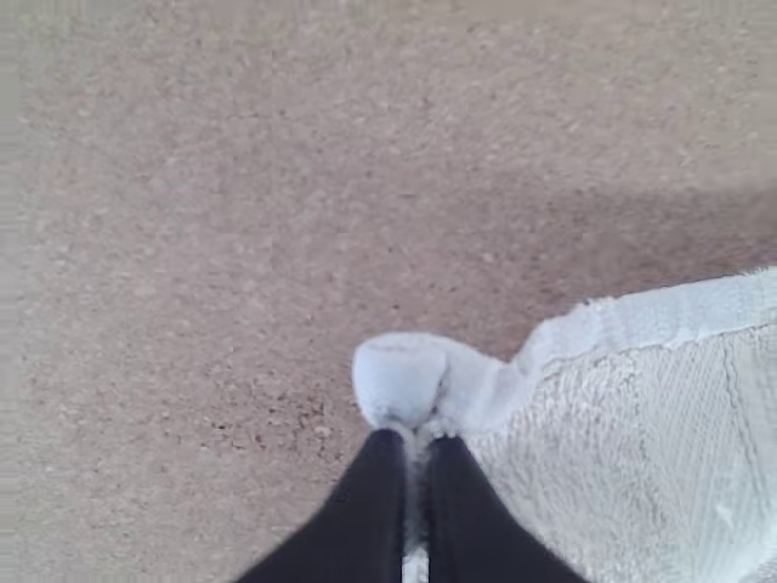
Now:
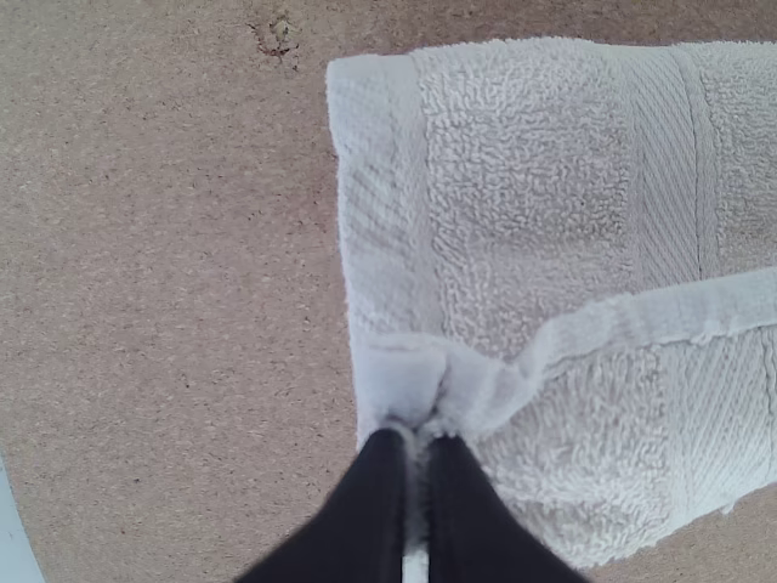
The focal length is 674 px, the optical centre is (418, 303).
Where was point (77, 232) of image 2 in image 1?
out of view
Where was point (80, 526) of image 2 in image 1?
out of view
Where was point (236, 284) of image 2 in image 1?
out of view
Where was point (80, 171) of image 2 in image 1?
out of view
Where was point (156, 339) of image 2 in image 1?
out of view
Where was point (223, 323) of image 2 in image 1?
out of view
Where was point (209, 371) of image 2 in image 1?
out of view
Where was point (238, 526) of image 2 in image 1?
out of view
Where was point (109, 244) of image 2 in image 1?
out of view
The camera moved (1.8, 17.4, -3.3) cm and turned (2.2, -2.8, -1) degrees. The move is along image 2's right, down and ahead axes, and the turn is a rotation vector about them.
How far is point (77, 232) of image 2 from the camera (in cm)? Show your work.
Same point in image 1: out of view, so can't triangulate
Estimated depth ≈ 18.1 cm
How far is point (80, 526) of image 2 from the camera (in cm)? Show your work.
Same point in image 1: out of view, so can't triangulate
Estimated depth ≈ 19.5 cm
